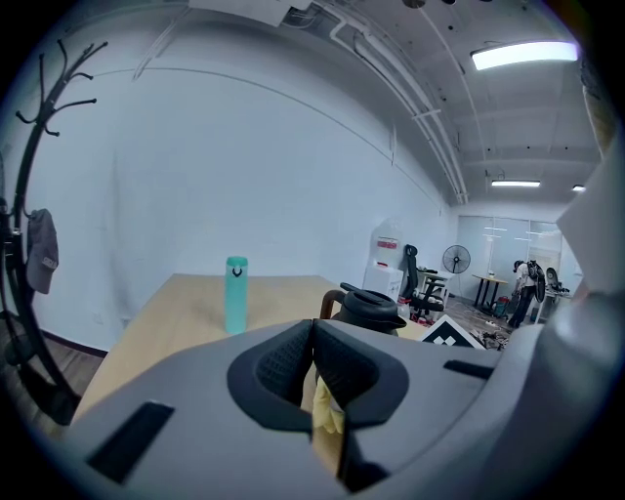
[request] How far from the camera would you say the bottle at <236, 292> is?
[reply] Approx. 37.1 centimeters.
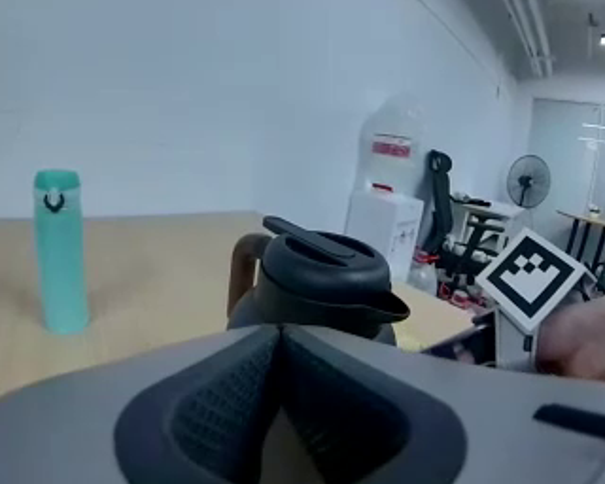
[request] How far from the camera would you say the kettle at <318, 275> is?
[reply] Approx. 18.1 centimeters.
